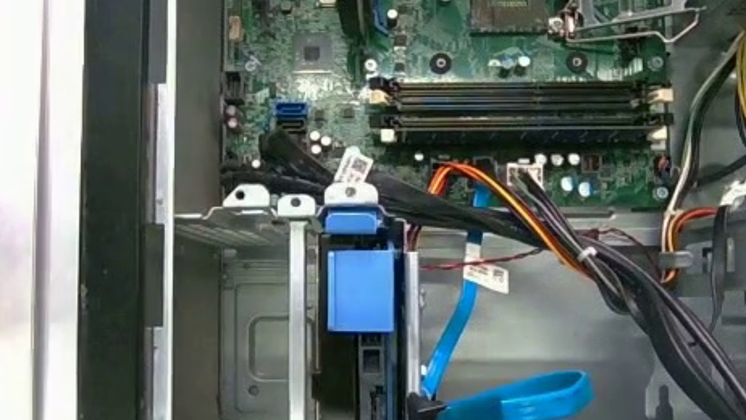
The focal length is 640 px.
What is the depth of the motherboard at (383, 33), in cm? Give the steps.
Real size ≈ 23.3 cm
Edges: (226, 33), (662, 33)
Apparent size = 662 - 226 = 436 px
Distance = focal length · real size / apparent size = 640 · 23.3 / 436 = 34.2 cm
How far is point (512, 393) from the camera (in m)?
0.221
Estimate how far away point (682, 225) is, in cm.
32.5
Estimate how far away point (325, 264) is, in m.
0.209
